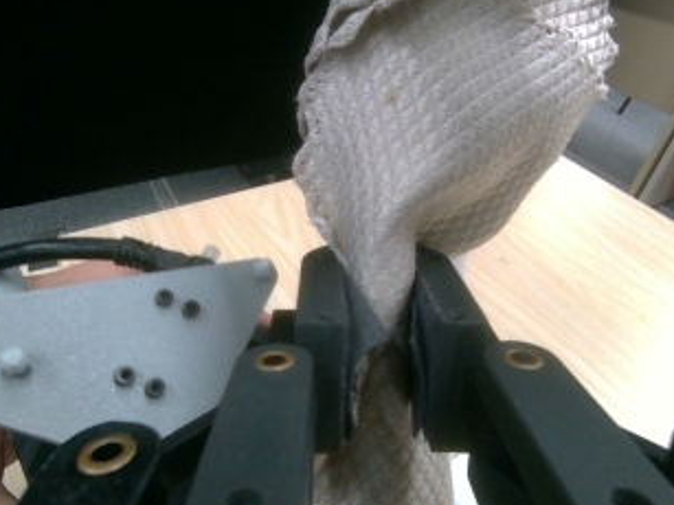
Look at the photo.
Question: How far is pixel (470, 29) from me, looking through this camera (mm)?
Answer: 84 millimeters

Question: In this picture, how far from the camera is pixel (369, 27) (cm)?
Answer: 8.7 centimeters

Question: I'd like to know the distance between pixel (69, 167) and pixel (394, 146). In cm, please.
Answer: 133.1 centimeters

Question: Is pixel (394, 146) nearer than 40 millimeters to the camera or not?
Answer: Nope

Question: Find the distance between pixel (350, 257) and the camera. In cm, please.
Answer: 9.3 centimeters

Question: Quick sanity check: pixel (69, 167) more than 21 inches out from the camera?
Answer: Yep

